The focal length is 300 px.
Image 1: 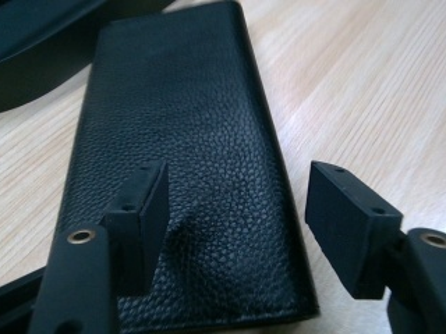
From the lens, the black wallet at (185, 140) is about 0.128 metres away.
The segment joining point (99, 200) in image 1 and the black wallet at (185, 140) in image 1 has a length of 0.042 metres.
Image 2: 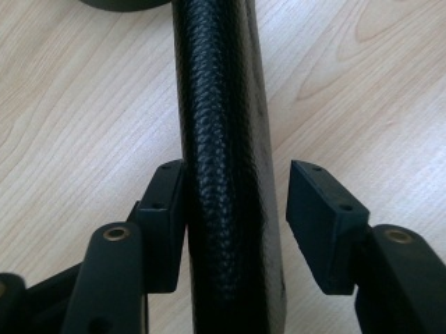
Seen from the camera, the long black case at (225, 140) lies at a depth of 0.087 metres.
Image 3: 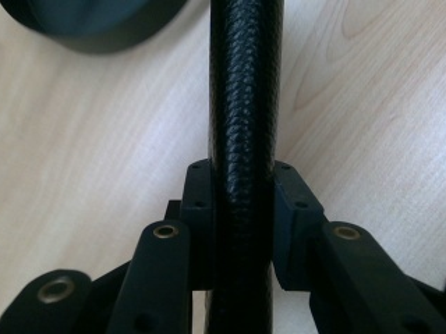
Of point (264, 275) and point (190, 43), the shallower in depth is point (264, 275).
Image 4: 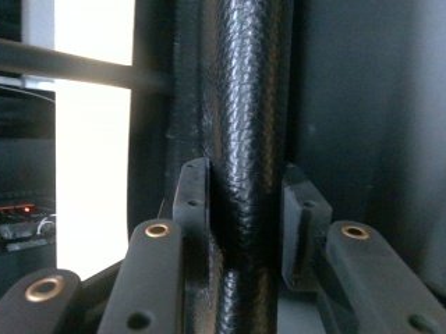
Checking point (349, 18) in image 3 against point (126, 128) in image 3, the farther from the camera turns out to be point (126, 128) in image 3.
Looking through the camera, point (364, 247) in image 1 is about 0.070 metres away.
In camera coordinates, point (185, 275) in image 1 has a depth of 0.090 metres.
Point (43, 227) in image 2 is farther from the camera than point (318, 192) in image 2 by 0.107 metres.
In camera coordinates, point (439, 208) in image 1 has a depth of 0.128 metres.
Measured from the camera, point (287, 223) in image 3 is 0.080 metres away.
